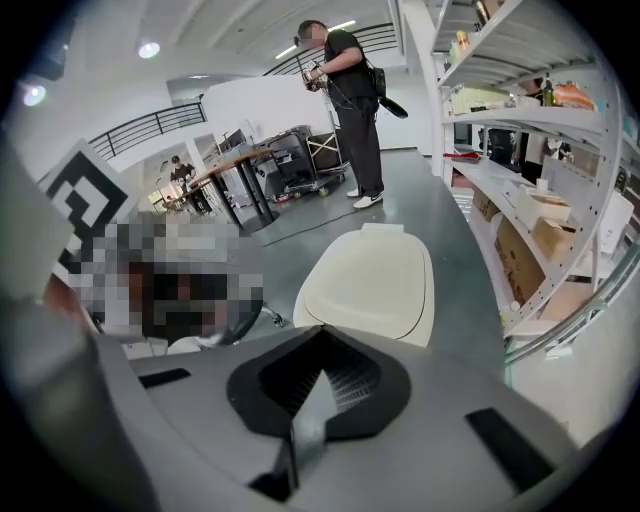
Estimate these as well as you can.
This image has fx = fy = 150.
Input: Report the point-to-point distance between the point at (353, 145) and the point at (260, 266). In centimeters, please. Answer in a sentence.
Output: It's about 117 cm.
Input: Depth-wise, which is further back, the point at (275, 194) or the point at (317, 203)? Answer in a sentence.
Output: I'd go with the point at (275, 194).
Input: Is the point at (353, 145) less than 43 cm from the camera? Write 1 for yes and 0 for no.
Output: 0
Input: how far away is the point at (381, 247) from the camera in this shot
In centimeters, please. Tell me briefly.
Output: About 30 cm from the camera.
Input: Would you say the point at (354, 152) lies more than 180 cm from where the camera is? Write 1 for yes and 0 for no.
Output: 0
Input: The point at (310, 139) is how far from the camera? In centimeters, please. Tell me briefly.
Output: About 204 cm from the camera.
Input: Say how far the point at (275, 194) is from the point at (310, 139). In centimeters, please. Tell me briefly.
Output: Just about 106 cm.
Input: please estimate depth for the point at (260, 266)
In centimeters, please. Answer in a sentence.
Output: The camera is 103 cm from the point at (260, 266).
